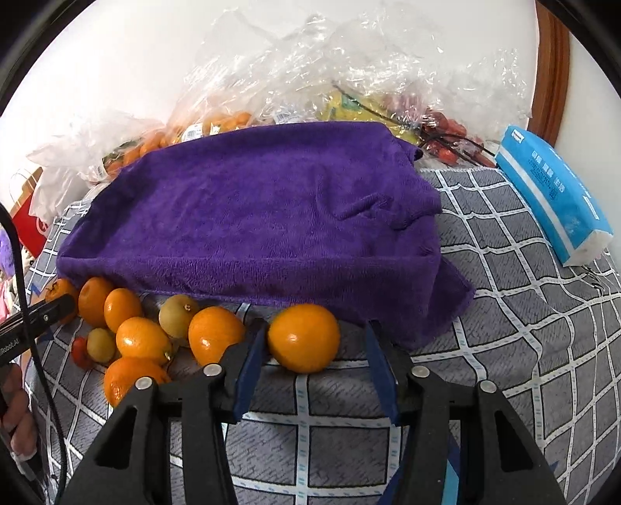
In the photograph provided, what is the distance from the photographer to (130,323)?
4.21 inches

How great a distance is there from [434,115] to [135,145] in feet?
1.616

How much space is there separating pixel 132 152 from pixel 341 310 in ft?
1.512

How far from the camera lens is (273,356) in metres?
0.107

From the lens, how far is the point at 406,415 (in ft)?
0.194

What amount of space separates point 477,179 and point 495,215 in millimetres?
54

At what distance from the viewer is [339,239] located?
0.522 feet

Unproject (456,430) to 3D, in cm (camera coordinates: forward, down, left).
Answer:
(8.2, 8.3, -7.1)

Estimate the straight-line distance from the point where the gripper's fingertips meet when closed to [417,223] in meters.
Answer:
0.085

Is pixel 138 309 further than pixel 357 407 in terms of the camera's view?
Yes

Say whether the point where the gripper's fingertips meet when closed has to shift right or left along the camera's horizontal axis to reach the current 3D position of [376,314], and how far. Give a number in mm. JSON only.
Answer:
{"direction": "right", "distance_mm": 30}

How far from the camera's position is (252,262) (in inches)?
4.51

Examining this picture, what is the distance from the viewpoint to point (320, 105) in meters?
0.257

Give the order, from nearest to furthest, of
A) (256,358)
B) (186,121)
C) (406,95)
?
(256,358) → (406,95) → (186,121)

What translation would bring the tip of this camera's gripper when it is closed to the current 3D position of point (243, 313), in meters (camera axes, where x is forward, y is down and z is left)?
(0.005, -0.008, 0.043)

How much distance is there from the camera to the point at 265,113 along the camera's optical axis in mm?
275

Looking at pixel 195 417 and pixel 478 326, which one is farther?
pixel 478 326

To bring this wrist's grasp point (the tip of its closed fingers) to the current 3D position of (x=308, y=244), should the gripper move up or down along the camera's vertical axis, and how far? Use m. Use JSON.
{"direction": "up", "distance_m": 0.050}

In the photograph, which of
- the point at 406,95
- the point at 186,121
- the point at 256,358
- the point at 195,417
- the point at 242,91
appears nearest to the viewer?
the point at 195,417

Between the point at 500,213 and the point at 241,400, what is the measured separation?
0.239 meters

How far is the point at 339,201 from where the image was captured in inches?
7.41

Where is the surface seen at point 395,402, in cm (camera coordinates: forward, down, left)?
(6.4, 4.4, -2.6)

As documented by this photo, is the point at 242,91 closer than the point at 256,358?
No

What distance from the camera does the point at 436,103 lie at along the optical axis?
0.717 ft

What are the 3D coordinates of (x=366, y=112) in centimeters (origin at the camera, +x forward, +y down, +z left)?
(24.9, -18.8, -6.3)

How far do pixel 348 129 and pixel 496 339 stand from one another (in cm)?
23.9

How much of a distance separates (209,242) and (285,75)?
0.269m
